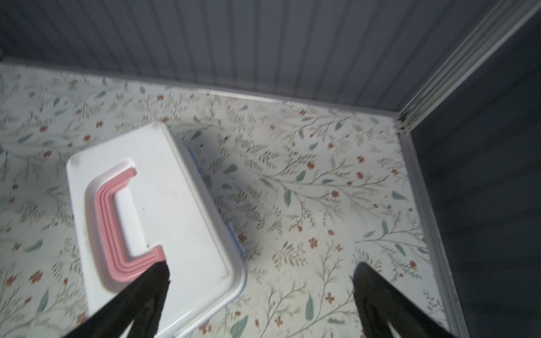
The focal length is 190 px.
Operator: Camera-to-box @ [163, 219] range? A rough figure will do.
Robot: 22 centimeters
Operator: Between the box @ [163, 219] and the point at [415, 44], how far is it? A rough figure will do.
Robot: 55 centimeters
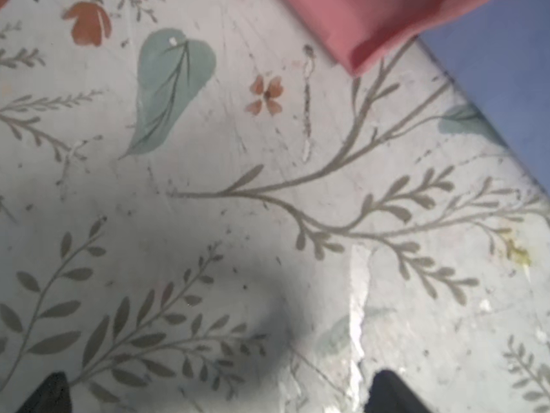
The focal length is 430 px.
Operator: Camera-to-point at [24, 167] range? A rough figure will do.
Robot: 10 centimeters
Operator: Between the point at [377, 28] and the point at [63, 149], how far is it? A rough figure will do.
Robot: 8 centimeters
